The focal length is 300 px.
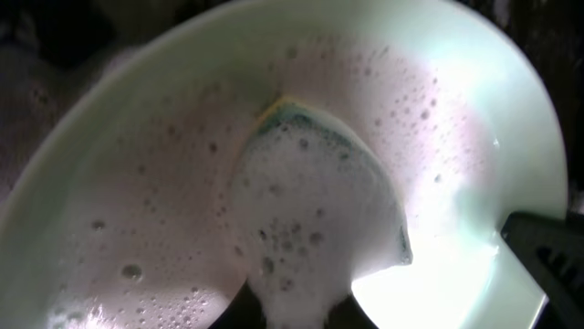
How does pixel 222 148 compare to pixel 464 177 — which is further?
pixel 464 177

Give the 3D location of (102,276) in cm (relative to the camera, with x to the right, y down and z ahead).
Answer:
(-5.7, 3.3, 8.7)

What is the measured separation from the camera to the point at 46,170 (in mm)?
74

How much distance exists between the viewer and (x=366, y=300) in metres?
0.119

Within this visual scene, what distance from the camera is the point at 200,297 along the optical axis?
3.74 inches

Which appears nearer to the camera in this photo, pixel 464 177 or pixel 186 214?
pixel 186 214

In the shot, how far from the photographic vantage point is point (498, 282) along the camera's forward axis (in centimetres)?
13.8

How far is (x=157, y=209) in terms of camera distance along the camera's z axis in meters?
0.087

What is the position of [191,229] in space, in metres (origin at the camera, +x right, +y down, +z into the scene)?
(-0.031, 0.020, 0.090)

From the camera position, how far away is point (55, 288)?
0.084 m

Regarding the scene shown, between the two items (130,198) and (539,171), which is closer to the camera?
(130,198)

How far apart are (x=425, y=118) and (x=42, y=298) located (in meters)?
0.133

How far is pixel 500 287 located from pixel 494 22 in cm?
11.7

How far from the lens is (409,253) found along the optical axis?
11.8 centimetres

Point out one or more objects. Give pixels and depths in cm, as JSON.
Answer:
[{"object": "foamy sponge", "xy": [319, 210], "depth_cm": 8.3}, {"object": "sudsy plate", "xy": [438, 110], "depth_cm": 10.7}]

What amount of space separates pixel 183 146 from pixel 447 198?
103 millimetres

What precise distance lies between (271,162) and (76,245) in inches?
2.40

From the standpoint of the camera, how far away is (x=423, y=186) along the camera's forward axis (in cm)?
11.5
